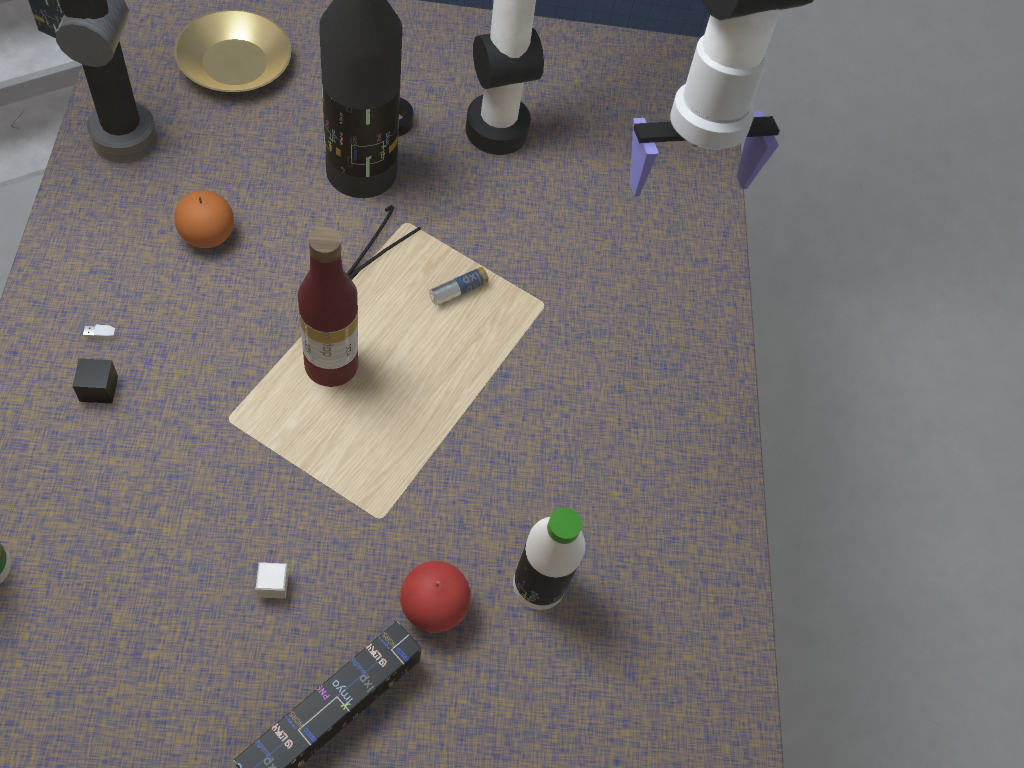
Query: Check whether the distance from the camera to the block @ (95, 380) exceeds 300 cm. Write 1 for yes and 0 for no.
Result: 0
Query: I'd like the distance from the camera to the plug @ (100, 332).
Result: 118.4 cm.
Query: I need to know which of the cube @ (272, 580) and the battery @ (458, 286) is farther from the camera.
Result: The battery.
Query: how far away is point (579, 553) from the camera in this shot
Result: 99.9 cm.
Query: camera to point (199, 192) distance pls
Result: 123.4 cm.
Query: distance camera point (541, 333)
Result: 126.4 cm.
